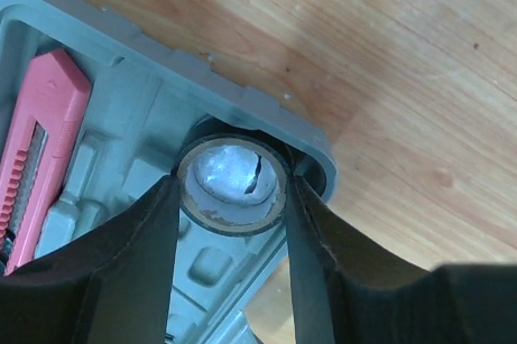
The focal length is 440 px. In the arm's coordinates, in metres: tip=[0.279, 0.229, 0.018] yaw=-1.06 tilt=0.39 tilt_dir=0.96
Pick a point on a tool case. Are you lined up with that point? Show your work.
Tool case: pixel (151, 95)
Going straight down, the gripper lands at: (237, 176)
Error right in the image ≈ -0.031 m
Error up in the image ≈ 0.027 m
Image right, in the arm's axes = (cos(yaw), sin(yaw)) = (cos(-1.06), sin(-1.06)) = (0.489, -0.872)
Image up, in the arm's axes = (-sin(yaw), cos(yaw)) = (0.872, 0.489)
Move = error right × image right + error up × image up = -0.031 × (0.489, -0.872) + 0.027 × (0.872, 0.489) = (0.008, 0.040) m
Target = tip + move = (0.279, 0.229) + (0.008, 0.040) = (0.287, 0.269) m
Distance to move = √(0.008² + 0.040²) = 0.041 m
Lined up (within 0.02 m)? 0.041 ≥ 0.02, so no
